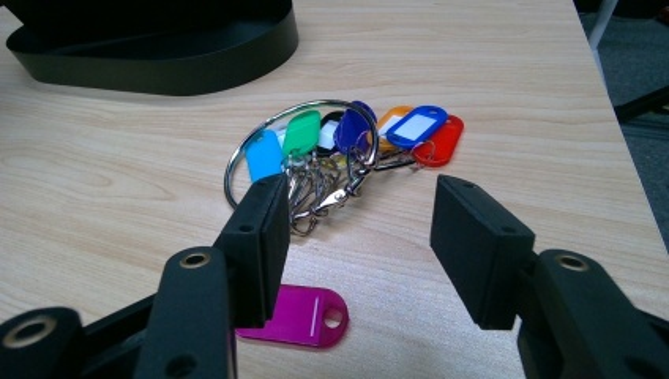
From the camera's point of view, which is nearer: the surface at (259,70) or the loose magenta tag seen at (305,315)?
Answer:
The loose magenta tag seen at (305,315)
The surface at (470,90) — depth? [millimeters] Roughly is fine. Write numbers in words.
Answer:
Two hundred thirty millimetres
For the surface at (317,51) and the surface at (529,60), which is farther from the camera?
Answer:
The surface at (317,51)
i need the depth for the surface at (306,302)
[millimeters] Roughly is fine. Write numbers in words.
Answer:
One hundred thirty-one millimetres
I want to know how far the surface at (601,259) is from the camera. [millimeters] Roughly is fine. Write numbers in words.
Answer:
One hundred thirty-seven millimetres
